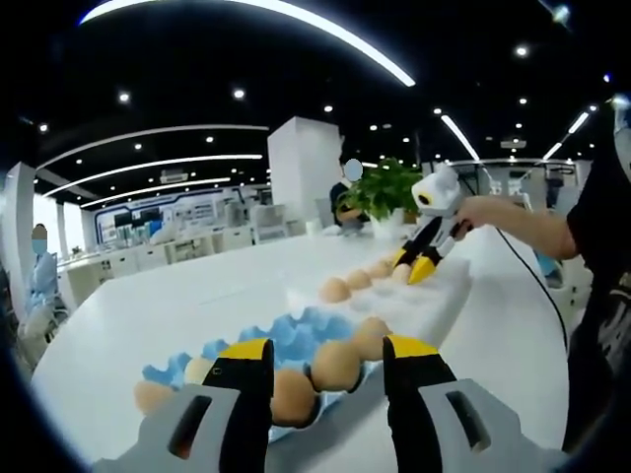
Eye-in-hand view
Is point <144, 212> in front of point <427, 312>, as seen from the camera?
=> Nope.
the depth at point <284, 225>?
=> 3.15 meters.
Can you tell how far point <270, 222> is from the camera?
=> 3.04 meters.
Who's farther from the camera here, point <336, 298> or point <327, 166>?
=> Point <327, 166>.
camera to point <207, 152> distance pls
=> 4.15 meters.
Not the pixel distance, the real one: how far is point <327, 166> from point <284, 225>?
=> 1.44 meters.
